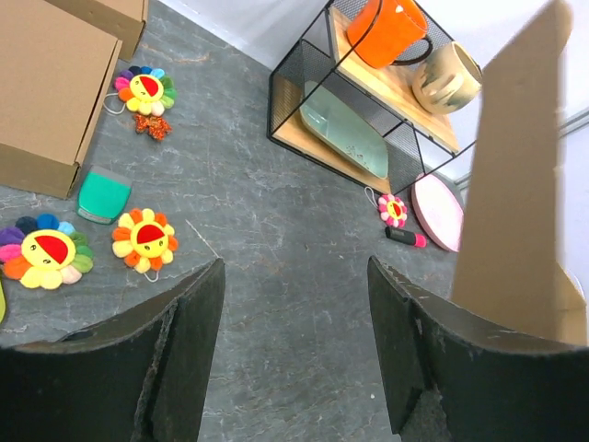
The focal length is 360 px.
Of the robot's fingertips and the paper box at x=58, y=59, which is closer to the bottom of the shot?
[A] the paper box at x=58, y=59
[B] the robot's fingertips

[B] the robot's fingertips

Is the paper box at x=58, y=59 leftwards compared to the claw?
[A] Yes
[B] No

[A] Yes

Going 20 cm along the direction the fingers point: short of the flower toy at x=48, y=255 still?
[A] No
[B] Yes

[A] No

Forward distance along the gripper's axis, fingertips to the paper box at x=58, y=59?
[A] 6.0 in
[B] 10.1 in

[B] 10.1 in

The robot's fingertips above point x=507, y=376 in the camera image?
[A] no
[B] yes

[B] yes

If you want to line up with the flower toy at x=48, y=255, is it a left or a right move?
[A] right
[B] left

[B] left

